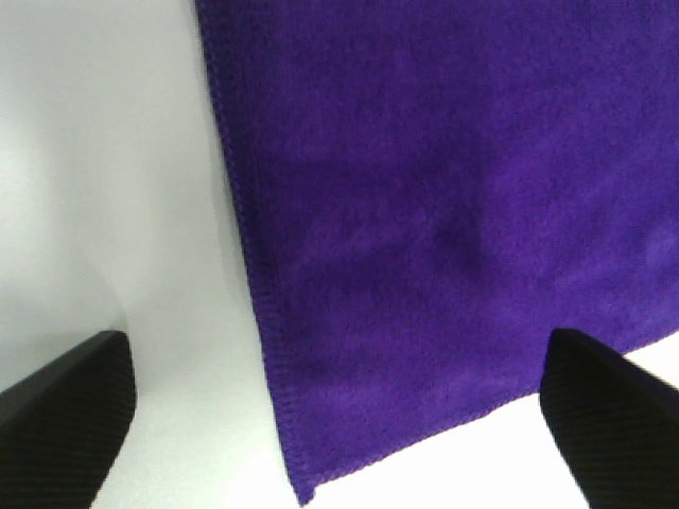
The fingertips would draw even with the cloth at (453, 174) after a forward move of 0.040 metres.
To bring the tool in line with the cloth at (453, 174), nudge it right.
